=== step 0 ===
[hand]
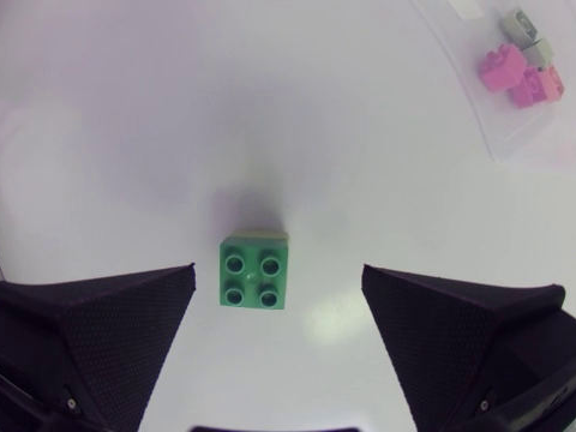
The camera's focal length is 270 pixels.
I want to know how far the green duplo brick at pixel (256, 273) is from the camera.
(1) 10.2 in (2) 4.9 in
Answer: 2
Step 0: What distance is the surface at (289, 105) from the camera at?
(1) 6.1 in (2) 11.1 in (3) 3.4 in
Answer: 1
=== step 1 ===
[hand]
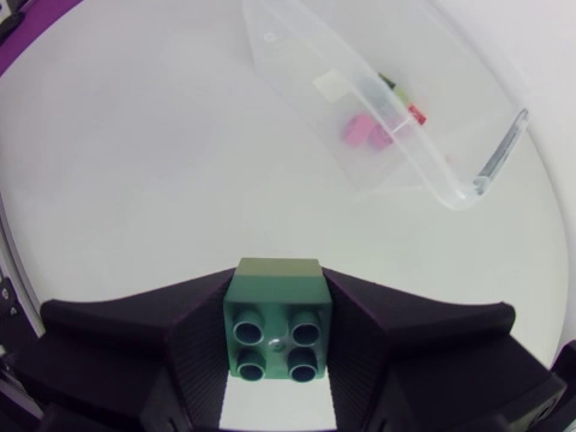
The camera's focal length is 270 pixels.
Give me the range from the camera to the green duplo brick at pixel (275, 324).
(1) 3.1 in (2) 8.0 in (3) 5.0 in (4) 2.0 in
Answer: 1
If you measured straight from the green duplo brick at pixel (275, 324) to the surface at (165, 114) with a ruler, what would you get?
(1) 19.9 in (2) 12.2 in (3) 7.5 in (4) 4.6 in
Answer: 2
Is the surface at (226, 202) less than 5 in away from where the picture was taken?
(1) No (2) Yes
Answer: 1
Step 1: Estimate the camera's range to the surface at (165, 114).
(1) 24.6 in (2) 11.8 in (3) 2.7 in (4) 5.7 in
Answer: 2
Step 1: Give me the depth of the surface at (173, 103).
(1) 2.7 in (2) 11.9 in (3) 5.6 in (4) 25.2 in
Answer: 2
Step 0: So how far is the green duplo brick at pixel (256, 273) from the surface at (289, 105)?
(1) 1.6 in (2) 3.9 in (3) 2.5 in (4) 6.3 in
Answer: 2
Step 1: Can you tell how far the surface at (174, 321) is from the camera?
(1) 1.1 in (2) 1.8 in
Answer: 2
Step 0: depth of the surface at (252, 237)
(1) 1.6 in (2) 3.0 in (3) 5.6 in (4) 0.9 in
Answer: 3
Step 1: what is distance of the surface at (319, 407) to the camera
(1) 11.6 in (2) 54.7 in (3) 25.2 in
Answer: 1
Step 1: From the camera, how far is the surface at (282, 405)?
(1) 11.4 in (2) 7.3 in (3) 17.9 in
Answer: 1
